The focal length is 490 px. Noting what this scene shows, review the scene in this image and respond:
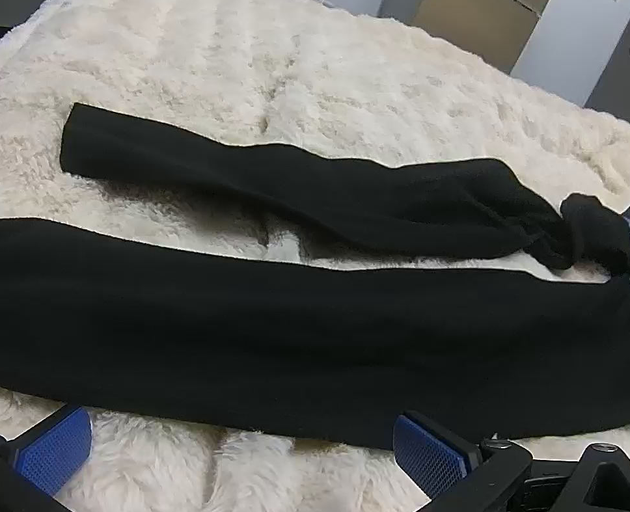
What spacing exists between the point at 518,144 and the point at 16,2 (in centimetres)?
167.2

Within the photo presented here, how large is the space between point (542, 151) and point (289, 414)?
2.039 ft

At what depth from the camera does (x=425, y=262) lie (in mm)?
279

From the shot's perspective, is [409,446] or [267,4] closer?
[409,446]

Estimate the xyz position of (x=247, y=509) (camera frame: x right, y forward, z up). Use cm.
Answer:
(-2.0, 14.4, -8.2)

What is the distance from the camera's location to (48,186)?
8.46 inches

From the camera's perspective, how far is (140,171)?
0.240 m

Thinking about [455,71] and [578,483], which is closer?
[578,483]

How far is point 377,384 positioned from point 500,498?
0.115 meters

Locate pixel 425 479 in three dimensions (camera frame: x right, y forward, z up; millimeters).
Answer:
(30, 117, -57)

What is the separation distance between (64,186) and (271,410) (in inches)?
5.98

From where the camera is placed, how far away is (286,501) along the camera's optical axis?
0.499 feet

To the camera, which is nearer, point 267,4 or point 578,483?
point 578,483

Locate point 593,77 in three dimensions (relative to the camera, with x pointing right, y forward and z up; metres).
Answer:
(1.236, 1.794, 0.792)

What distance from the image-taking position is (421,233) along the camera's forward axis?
0.283 metres

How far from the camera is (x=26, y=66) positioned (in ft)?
0.949

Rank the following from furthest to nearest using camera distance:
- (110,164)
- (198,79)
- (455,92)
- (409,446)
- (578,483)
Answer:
(455,92) > (198,79) > (110,164) > (409,446) > (578,483)

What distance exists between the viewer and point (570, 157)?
73.4cm

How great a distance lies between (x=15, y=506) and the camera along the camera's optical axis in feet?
0.197

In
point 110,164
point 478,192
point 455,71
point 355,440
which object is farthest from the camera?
point 455,71

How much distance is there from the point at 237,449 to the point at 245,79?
0.343m

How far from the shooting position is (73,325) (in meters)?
0.144

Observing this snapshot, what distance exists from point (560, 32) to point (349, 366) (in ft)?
6.639
